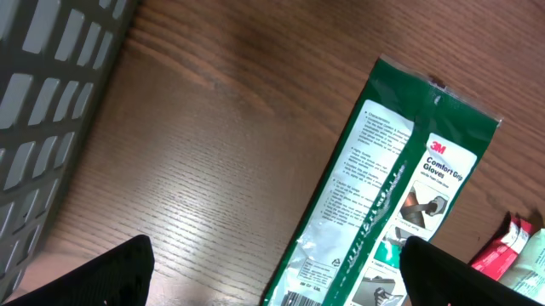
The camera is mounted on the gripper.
As seen from the camera, a string stretched from the green glove pack to the gripper would run in which direction, right or left?
Answer:
left
To push the gray basket at pixel (61,34) off the farther of the photo's left and right edges, which side of it do I poke, right or left?
Answer:
left
Turning the photo 90 degrees so its left edge becomes the bottom, would the green glove pack be above or below the gripper?
Answer:
above
